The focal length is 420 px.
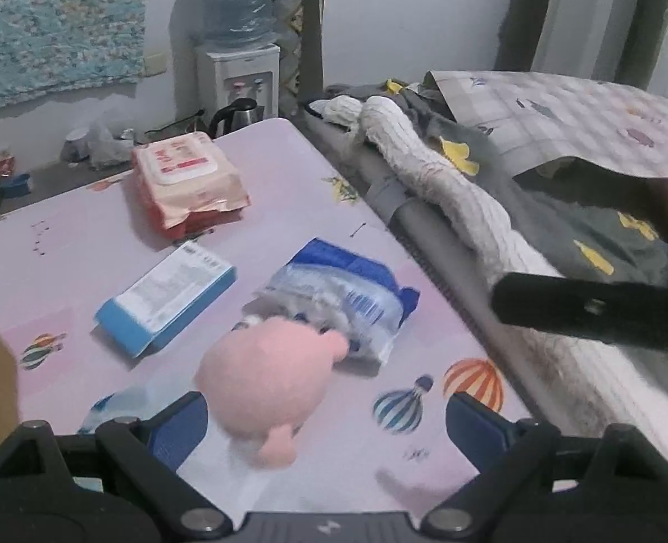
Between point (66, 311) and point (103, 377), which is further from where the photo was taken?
point (66, 311)

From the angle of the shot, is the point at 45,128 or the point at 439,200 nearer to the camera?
the point at 439,200

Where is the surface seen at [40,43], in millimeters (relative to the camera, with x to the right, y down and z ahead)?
(-1116, -901, 1127)

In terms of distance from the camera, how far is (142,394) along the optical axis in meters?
0.211

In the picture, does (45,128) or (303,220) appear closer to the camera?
(303,220)

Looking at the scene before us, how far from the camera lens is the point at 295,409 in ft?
0.878

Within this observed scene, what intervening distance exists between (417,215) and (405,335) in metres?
0.158

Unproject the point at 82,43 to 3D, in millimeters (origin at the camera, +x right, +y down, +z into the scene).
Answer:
(-967, -903, 1226)

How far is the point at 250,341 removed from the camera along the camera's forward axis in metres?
0.282

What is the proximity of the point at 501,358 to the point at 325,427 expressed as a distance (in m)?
0.178

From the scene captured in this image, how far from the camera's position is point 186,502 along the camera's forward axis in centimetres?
6.1

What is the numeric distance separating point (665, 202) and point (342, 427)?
590mm

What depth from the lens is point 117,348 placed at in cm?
34.6

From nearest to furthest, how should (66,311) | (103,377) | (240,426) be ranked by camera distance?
1. (240,426)
2. (103,377)
3. (66,311)

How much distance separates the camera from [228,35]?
1.334 m

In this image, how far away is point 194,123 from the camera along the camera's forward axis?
1590 millimetres

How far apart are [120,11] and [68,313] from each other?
4.790 ft

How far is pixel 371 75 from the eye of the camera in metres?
1.872

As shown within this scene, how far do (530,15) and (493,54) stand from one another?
0.355 m

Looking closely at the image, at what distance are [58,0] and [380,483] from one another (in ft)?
5.848

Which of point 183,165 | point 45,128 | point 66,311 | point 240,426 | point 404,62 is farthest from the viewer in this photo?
point 404,62

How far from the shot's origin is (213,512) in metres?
0.059

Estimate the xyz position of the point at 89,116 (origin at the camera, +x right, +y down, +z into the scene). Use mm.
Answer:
(-1002, -653, 1422)
